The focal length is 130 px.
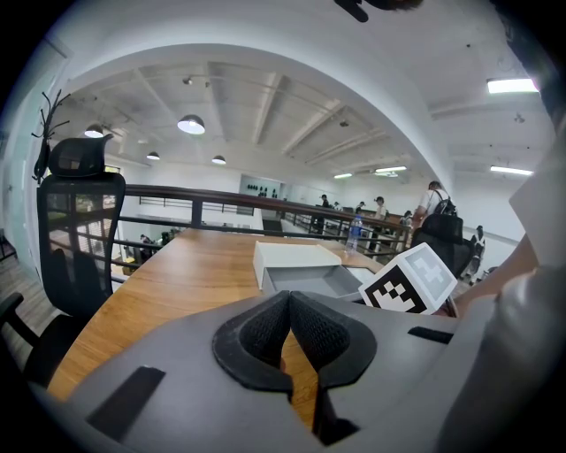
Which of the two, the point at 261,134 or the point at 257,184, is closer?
the point at 261,134

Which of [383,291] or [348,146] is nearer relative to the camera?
[383,291]

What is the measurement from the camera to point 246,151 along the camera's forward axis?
16.654 feet

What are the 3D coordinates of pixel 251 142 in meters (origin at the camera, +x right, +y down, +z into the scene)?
(-1.486, -3.526, 5.010)

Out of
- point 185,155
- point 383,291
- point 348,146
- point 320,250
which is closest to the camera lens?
point 383,291

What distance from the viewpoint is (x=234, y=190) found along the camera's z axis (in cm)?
541.0

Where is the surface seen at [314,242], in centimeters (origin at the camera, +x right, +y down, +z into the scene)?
(17.7, 11.4, 83.5)

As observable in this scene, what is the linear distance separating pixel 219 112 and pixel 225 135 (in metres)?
1.430

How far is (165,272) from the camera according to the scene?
26.4 cm

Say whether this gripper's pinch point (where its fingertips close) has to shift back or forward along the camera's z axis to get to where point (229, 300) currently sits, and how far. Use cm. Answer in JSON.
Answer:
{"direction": "forward", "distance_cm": 13.9}

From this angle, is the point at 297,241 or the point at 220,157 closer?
the point at 297,241

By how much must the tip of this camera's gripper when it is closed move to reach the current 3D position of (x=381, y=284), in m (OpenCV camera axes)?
(0.093, 0.010, 0.007)

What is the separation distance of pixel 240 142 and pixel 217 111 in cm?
194.3

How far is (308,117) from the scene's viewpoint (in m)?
3.210

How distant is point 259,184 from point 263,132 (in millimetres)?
2148

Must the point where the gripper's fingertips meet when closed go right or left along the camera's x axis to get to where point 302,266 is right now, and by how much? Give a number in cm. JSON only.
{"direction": "right", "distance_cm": 3.2}

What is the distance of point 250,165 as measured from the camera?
5.330m

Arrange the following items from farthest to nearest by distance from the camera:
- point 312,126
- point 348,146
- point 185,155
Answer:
point 185,155, point 348,146, point 312,126

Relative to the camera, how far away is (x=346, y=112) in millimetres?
2480

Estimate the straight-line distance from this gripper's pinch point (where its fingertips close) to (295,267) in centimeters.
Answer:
22.8

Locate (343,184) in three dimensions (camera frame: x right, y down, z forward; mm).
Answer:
(2782, -1990, 6075)

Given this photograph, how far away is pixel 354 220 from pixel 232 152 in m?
5.788

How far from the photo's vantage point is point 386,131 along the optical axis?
4.055 feet

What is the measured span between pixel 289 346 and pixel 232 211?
19.085ft

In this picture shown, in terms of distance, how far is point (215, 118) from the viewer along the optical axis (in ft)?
10.522

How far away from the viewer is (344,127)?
3.139 meters

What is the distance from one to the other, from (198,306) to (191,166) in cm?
643.3
